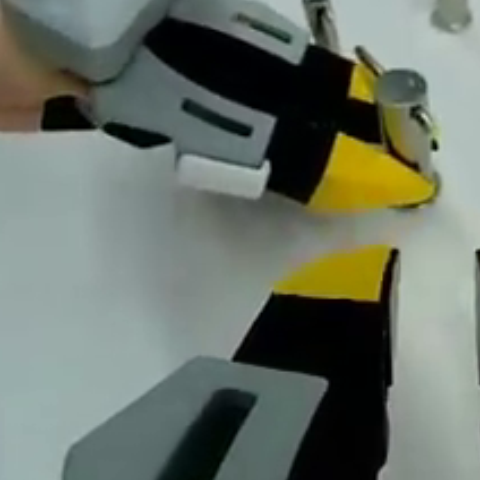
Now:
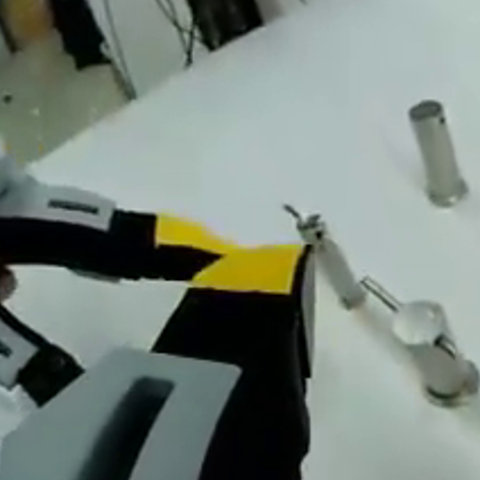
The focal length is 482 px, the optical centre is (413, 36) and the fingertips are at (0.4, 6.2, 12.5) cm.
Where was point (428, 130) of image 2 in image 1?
out of view
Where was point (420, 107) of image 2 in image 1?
out of view
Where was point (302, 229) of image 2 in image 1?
[306, 3]
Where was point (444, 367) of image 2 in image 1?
[413, 138]
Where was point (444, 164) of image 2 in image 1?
out of view
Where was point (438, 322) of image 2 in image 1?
[417, 93]
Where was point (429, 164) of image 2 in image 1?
out of view
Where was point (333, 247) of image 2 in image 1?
[332, 26]
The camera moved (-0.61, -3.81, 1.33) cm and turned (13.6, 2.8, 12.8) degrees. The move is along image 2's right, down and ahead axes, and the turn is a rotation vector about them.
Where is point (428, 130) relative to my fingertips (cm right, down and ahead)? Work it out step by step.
Match in image 1: out of view, so can't triangulate
Depth by eye ≈ 25.4 cm
Right of the camera = (x − centre x) × depth ÷ focal length = (428 − 413) × 25.4 ÷ 482 = 0.8 cm
Down from the camera = (y − centre y) × depth ÷ focal length = (130 − 36) × 25.4 ÷ 482 = 5.0 cm
Offset = (right, down, depth) − fingertips = (0.8, 5.0, 25.4) − (0.4, 6.2, 12.5) = (0.4, -1.2, 12.9) cm
Is that point where the fingertips would close? no
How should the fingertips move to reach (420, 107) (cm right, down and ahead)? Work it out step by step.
Match in image 1: out of view, so can't triangulate
Depth by eye ≈ 26.1 cm
Right of the camera = (x − centre x) × depth ÷ focal length = (420 − 413) × 26.1 ÷ 482 = 0.4 cm
Down from the camera = (y − centre y) × depth ÷ focal length = (107 − 36) × 26.1 ÷ 482 = 3.8 cm
Offset = (right, down, depth) − fingertips = (0.4, 3.8, 26.1) − (0.4, 6.2, 12.5) = (0.0, -2.4, 13.6) cm
Is that point where the fingertips would close? no
